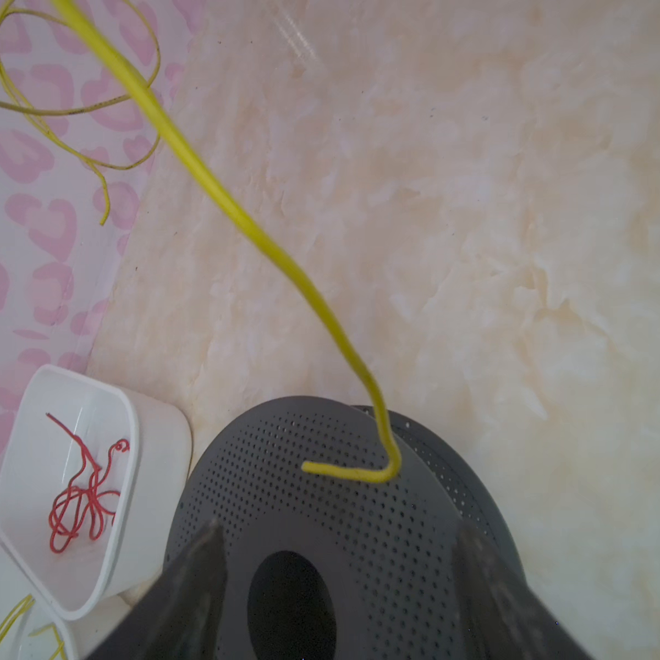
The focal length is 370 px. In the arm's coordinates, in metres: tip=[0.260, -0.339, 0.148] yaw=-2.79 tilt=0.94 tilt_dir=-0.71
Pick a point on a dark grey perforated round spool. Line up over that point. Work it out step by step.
Dark grey perforated round spool: pixel (373, 534)
Spot straight below the gripper: (430, 511)
Offset right in the image ~ -0.027 m
Offset up in the image ~ -0.010 m
Image right, in the arm's axes = (cos(yaw), sin(yaw)) = (cos(-2.79), sin(-2.79)) = (-0.939, -0.344)
Image up, in the arm's axes = (-sin(yaw), cos(yaw)) = (0.344, -0.939)
Move = offset right * image right + offset up * image up = -0.027 * (-0.939, -0.344) + (-0.010) * (0.344, -0.939) = (0.022, 0.019) m
New position = tip + move = (0.260, -0.339) + (0.022, 0.019) = (0.282, -0.320) m
Distance to move = sqrt(0.022**2 + 0.019**2) = 0.029 m
Already lined up (within 0.02 m)? 0.029 >= 0.02, so no
